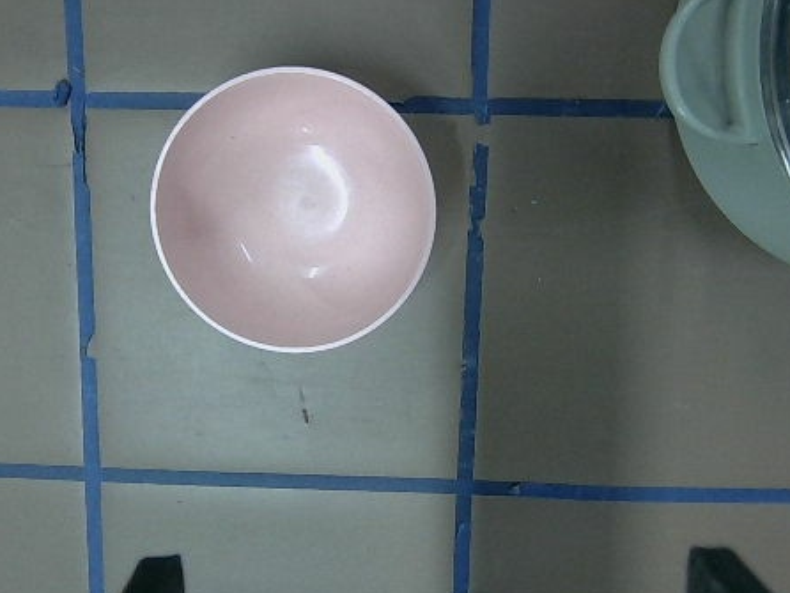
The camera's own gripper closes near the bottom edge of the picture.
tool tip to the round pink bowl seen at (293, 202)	34.7 cm
